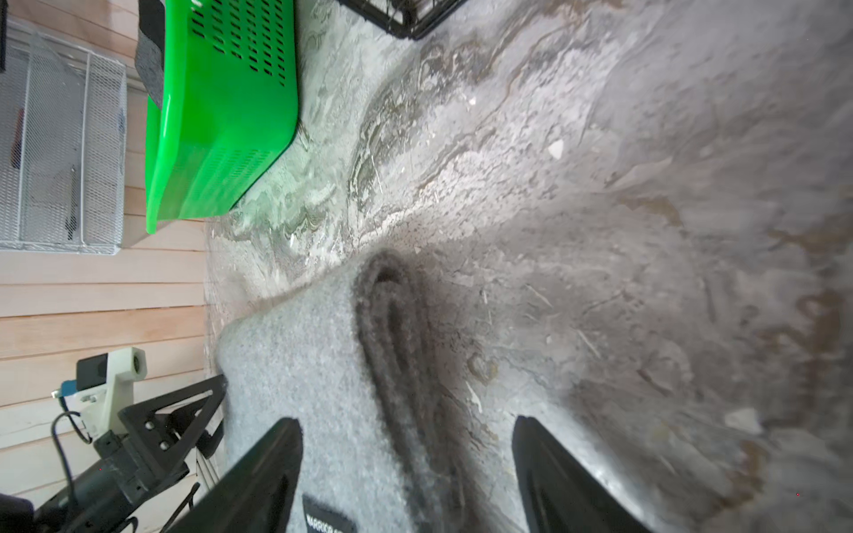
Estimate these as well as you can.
Query: What is the lateral distance, with direction, from the gripper tips to the plain grey cloth at (327, 361)?
Result: left by 4.1 cm
Query: Relative to the hand, does the bright green basket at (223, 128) fall on the left or right?
Result: left
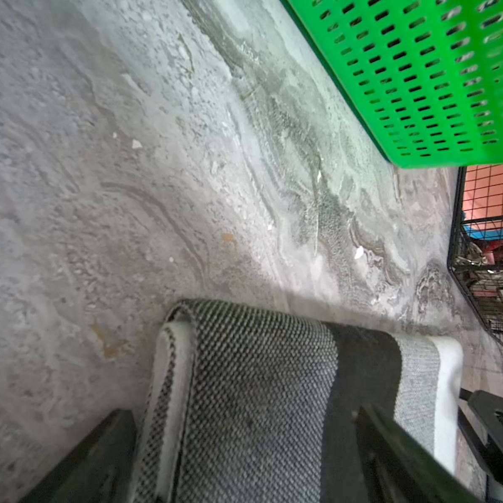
Query: What is the lateral distance, with direction, from the gripper tips to the green basket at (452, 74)?
Result: right by 10.4 cm
